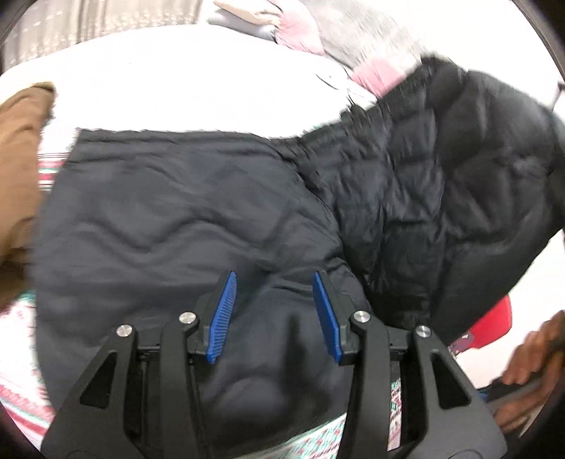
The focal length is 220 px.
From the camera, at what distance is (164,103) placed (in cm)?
32.4

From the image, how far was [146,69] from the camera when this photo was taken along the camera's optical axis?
1.276 ft

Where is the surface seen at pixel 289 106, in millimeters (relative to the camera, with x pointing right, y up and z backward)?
(36, 283, -473)

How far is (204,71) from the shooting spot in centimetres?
45.6

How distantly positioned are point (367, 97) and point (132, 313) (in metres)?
1.266

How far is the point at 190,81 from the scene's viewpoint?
0.402 meters

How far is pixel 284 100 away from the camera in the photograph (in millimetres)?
489

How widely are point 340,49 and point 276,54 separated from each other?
764 mm

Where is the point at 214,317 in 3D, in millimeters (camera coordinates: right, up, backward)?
(-23, -37, -77)

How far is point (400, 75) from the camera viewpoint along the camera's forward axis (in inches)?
40.08

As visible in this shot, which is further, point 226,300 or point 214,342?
point 226,300

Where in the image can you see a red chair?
(494, 325)

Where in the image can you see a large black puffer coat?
[219,212]

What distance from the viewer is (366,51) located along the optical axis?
110.4cm

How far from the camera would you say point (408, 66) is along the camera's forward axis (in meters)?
1.028

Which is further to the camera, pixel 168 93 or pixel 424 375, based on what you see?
pixel 168 93

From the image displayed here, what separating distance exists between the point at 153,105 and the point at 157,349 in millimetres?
404

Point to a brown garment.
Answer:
[18,148]

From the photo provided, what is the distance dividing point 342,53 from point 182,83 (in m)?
1.437

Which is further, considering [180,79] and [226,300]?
[180,79]
